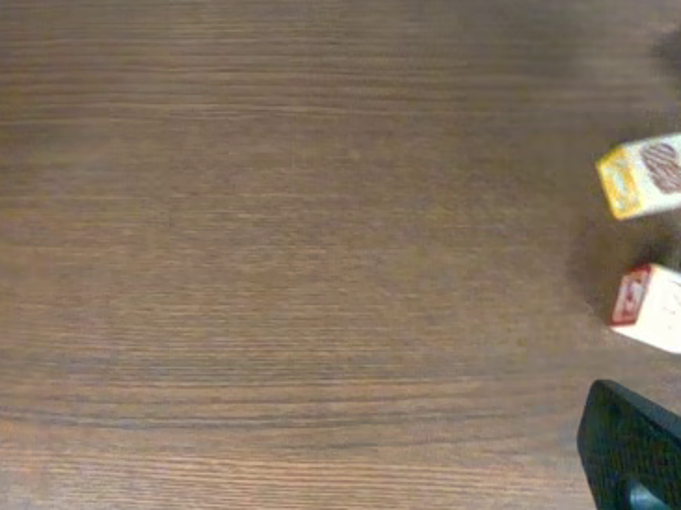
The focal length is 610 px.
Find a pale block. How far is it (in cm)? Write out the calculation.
Position in the image: (650, 174)
Edge pixels: (640, 141), (662, 208)
Apparent size = √((662 - 640)² + (208 - 141)²) = 71 px
True size ≈ 3.2 cm
Depth = focal length × true size / apparent size = 610 × 3.2 / 71 = 27.5 cm
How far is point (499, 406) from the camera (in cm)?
28.6
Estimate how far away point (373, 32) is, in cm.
33.9
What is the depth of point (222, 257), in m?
0.32
